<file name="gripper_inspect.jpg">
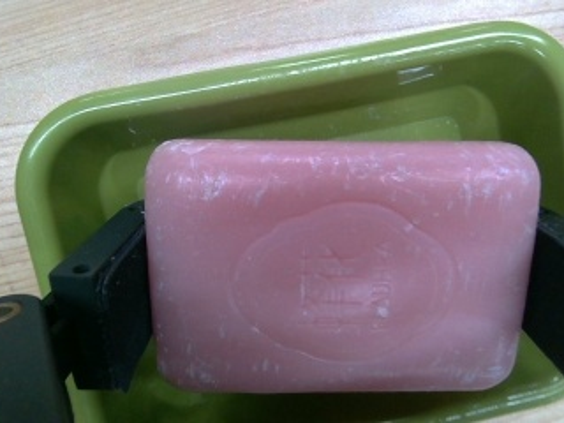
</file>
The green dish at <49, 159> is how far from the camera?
82 millimeters

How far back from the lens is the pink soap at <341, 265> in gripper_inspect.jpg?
72 millimeters

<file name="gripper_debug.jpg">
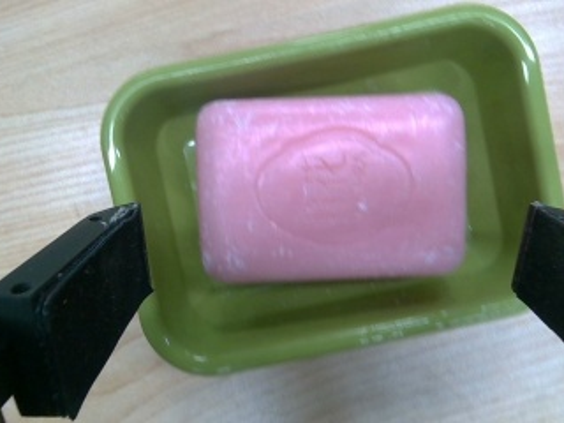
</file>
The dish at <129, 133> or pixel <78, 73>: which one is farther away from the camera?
Pixel <78, 73>

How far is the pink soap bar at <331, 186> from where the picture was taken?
102 millimeters

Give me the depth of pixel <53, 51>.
148 millimeters

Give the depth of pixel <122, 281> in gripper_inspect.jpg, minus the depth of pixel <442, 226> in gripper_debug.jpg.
-30 millimeters

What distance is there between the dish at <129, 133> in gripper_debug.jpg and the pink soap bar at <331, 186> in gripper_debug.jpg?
62 millimeters

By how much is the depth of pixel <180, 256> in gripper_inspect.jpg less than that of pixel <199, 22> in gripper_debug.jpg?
74 millimeters

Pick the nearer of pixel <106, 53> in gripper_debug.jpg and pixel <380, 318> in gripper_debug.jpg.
Pixel <380, 318> in gripper_debug.jpg

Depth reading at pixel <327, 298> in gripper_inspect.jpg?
74 millimeters

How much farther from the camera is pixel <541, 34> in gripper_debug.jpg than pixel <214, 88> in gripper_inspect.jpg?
62 millimeters

